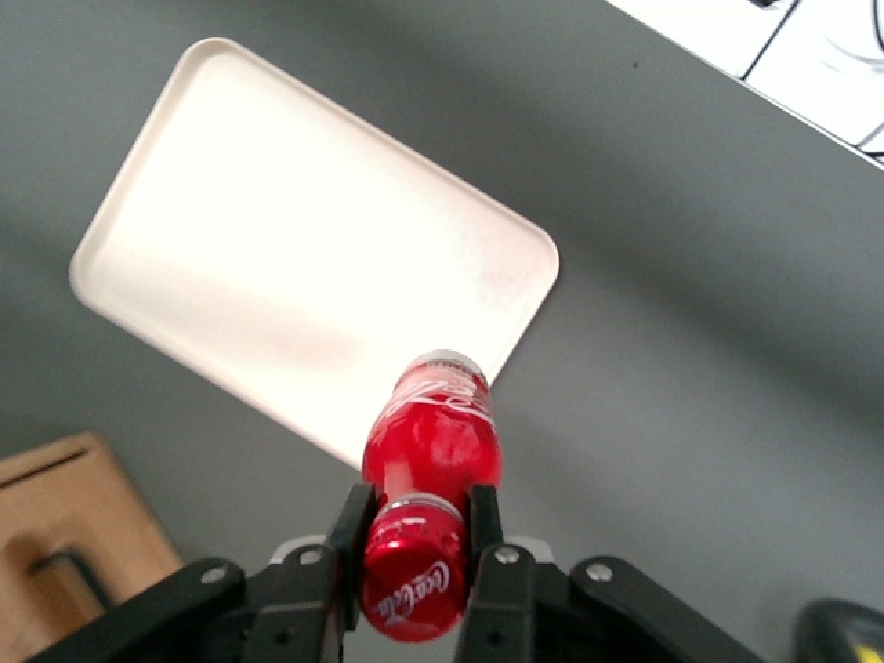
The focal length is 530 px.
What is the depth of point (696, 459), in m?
0.494
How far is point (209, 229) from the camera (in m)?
0.482
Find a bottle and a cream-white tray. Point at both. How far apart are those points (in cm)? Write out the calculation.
Bottle: at (431, 448), depth: about 16.0 cm
Cream-white tray: at (274, 242), depth: about 48.2 cm
Gap across the image: about 19.2 cm
Depth gap = 48.2 - 16.0 = 32.2 cm
Total distance = sqrt(gap across the image^2 + depth gap^2) = sqrt(19.2^2 + 32.2^2) = 37.5 cm
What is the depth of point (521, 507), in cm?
49.9
